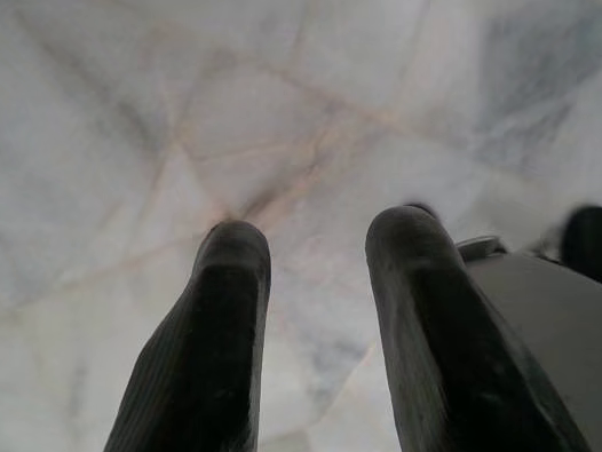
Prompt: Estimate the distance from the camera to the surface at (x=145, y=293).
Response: roughly 677 millimeters

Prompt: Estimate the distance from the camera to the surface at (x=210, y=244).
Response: roughly 109 millimeters

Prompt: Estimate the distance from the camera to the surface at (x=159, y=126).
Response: roughly 651 millimeters

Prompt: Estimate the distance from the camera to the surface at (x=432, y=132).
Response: roughly 631 millimeters

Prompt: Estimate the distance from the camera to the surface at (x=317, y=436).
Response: roughly 685 millimeters

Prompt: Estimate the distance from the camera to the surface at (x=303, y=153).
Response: roughly 643 millimeters

